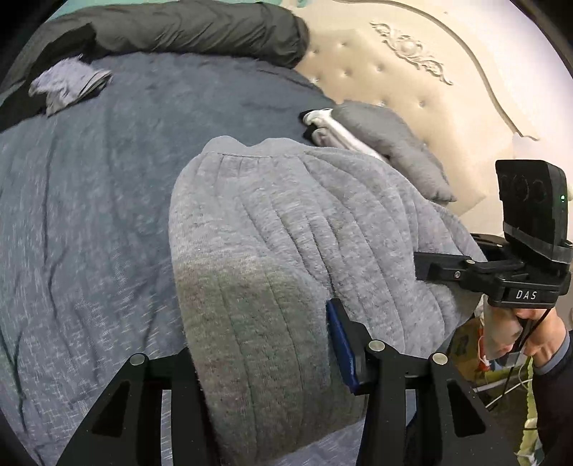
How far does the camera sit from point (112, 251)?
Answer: About 18.5 centimeters
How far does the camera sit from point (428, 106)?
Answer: About 48.4 centimeters
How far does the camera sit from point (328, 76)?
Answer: About 67.4 centimeters
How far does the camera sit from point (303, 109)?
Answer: About 57.5 centimeters
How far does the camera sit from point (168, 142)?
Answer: About 29.4 centimeters
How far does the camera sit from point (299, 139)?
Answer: About 48.6 centimeters
